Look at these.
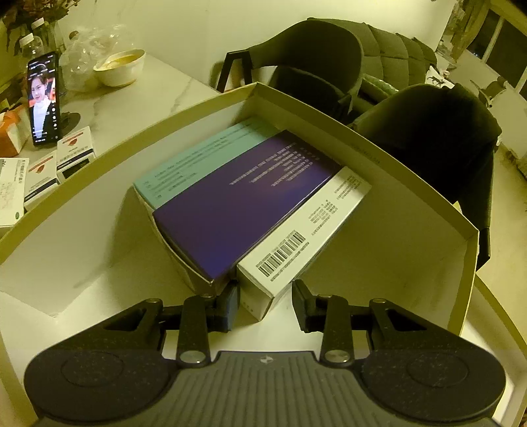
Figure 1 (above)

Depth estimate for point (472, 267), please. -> Around 0.124m
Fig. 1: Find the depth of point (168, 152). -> Around 0.180m
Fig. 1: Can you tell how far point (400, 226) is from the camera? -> Around 0.193m
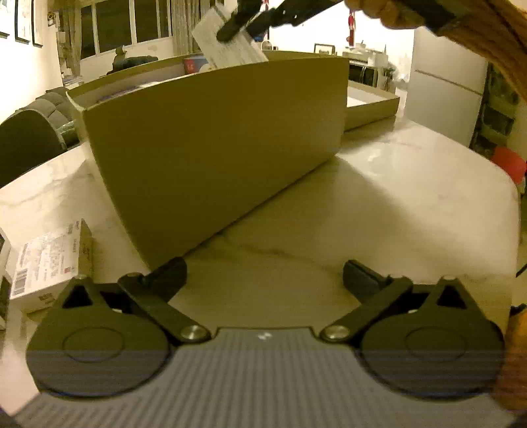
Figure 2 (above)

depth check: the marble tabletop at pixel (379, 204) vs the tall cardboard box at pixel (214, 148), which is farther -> The marble tabletop
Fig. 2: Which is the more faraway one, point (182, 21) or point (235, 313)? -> Point (182, 21)
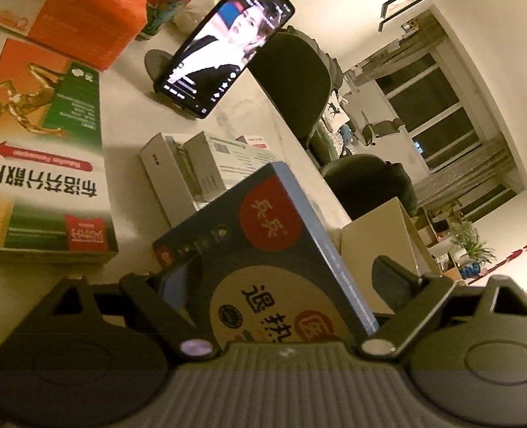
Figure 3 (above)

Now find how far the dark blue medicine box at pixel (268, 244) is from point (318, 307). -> Around 0.042m
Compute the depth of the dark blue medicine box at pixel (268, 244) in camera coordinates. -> Around 0.157m
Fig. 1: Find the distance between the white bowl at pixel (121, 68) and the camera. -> Around 0.336m
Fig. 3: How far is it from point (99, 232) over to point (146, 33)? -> Around 0.251m
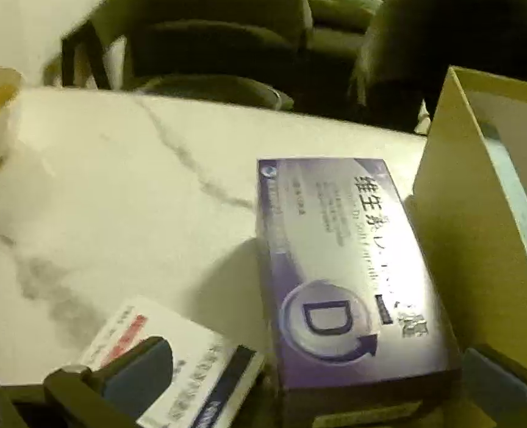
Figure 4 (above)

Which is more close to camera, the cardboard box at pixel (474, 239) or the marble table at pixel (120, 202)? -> The cardboard box
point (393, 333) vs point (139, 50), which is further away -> Point (139, 50)
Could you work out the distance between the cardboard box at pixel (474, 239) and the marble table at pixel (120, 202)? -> Around 0.251m
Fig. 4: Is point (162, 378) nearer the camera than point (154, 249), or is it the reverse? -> Point (162, 378)
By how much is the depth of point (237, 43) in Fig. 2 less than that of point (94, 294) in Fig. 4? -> 0.080m
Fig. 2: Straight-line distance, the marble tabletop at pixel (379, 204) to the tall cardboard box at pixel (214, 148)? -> Around 0.145m
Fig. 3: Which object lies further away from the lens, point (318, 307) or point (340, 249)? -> Point (340, 249)
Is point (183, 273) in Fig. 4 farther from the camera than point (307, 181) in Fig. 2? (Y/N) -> Y
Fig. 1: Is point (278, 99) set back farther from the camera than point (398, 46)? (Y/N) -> N
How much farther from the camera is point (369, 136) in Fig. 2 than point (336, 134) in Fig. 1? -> 0.134m
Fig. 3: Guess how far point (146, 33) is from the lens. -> Around 0.282m
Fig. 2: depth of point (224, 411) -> Around 0.034m
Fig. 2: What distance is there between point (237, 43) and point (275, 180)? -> Around 0.140m
